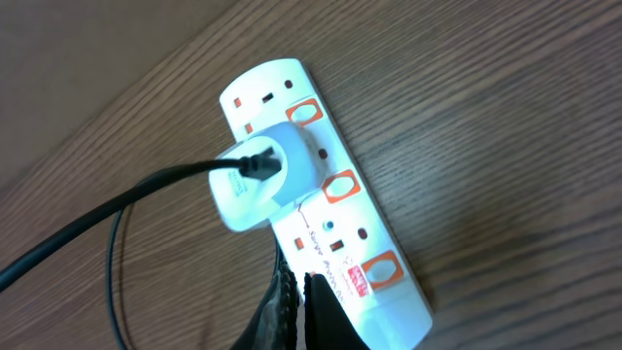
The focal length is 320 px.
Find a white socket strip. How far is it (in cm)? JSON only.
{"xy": [333, 233], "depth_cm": 19.3}
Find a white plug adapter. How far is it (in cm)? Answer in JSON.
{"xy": [251, 199], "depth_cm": 17.6}
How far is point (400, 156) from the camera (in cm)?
20.7
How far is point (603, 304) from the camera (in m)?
0.164
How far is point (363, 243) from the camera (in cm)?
18.7
